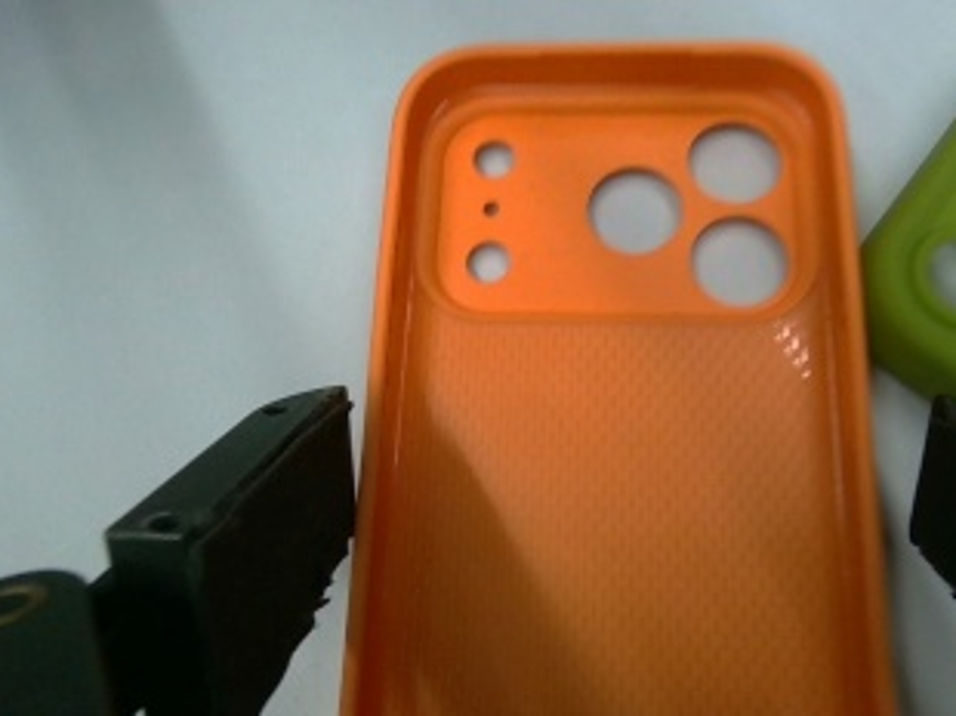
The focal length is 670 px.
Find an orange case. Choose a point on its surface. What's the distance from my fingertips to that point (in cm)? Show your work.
Where the fingertips would meet: pixel (619, 421), depth ~ 11.2 cm
Orange case: pixel (618, 587), depth ~ 9.3 cm
Ahead = object depth - fingertip depth = 9.3 - 11.2 = -1.9 cm
Right of the fingertips ~ -0.2 cm
Down from the fingertips ~ 2.2 cm
Straight-line distance = sqrt(ahead**2 + right**2 + down**2) = sqrt((-1.9)**2 + (-0.2)**2 + 2.2**2) = 2.9 cm
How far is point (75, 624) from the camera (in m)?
0.052
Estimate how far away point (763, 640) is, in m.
0.090
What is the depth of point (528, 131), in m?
0.111
